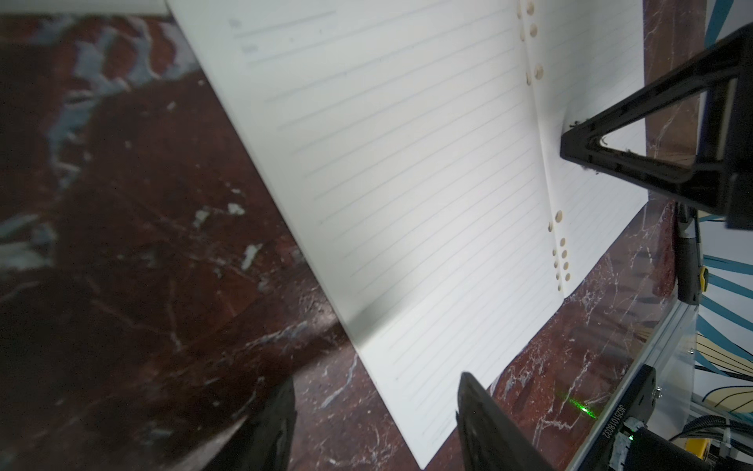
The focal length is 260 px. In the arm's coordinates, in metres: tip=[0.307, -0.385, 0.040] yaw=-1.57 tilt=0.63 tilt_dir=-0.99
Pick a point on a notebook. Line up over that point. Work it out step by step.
Notebook: pixel (401, 110)
Where the gripper would land: (349, 353)
Offset right in the image ≈ 0.024 m
Offset up in the image ≈ 0.096 m
Image right, in the arm's axes = (cos(yaw), sin(yaw)) = (cos(-1.57), sin(-1.57)) = (0.001, -1.000)
Image up, in the arm's axes = (-sin(yaw), cos(yaw)) = (1.000, 0.001)
Move = offset right × image right + offset up × image up = 0.024 × (0.001, -1.000) + 0.096 × (1.000, 0.001) = (0.096, -0.024) m
New position = tip + move = (0.307, -0.385) + (0.096, -0.024) = (0.403, -0.409) m
Distance to move = √(0.096² + (-0.024)²) = 0.099 m
Lined up to begin with (within 0.02 m)? 0.099 ≥ 0.02, so no
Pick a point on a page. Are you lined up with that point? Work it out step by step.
Page: pixel (584, 36)
Where the gripper would land: (349, 353)
Offset right in the image ≈ 0.162 m
Offset up in the image ≈ 0.156 m
Image right, in the arm's axes = (cos(yaw), sin(yaw)) = (cos(-1.57), sin(-1.57)) = (0.001, -1.000)
Image up, in the arm's axes = (-sin(yaw), cos(yaw)) = (1.000, 0.001)
Move = offset right × image right + offset up × image up = 0.162 × (0.001, -1.000) + 0.156 × (1.000, 0.001) = (0.156, -0.162) m
New position = tip + move = (0.307, -0.385) + (0.156, -0.162) = (0.463, -0.547) m
Distance to move = √(0.156² + (-0.162)²) = 0.225 m
Lined up (within 0.02 m)? 0.225 ≥ 0.02, so no
